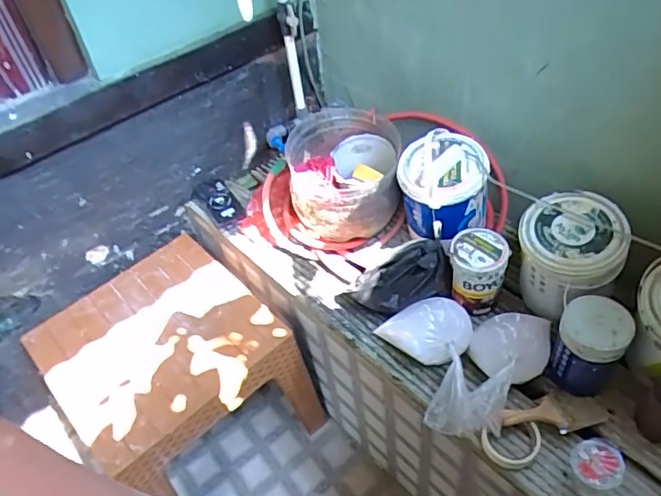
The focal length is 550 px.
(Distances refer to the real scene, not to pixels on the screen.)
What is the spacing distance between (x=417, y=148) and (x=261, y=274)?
45.5cm

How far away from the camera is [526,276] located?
103.0cm

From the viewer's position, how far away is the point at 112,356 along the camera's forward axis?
124.3 centimetres

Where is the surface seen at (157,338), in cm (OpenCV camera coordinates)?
(-38.7, 20.4, 124.6)

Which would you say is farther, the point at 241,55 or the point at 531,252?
the point at 241,55

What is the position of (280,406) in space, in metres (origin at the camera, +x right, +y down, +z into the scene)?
(-0.145, 0.460, 1.601)

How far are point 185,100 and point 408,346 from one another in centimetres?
70.4

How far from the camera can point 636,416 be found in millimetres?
951

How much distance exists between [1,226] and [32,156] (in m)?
0.174

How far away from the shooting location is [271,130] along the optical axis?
4.384 ft

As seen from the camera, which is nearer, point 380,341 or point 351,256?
point 380,341

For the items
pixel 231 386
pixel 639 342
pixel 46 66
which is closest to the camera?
pixel 639 342

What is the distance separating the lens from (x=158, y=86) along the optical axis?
112.3cm

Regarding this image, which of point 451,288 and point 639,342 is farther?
point 451,288

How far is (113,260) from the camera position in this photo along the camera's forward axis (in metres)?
1.337

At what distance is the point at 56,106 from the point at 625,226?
3.423 feet

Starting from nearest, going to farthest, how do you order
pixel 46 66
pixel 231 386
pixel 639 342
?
pixel 639 342
pixel 46 66
pixel 231 386

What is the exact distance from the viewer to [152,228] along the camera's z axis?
1.354m

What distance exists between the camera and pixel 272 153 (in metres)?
1.442

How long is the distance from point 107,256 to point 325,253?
521 millimetres

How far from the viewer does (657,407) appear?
0.925m

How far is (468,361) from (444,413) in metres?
0.122

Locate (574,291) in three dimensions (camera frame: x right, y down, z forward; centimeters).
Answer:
(43.4, 7.7, 96.2)
